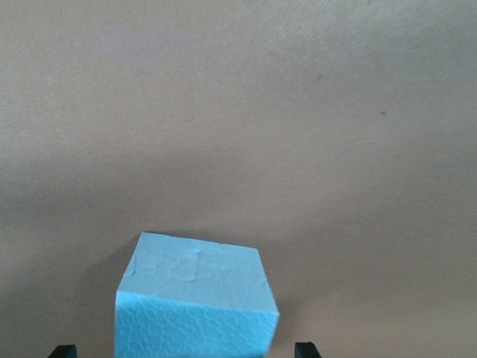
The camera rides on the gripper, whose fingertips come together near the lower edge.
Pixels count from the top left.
(1) How far the fingers are from the blue block? Answer in a sentence.
Solution: The blue block sits 4.3 cm from the gripper's fingertips.
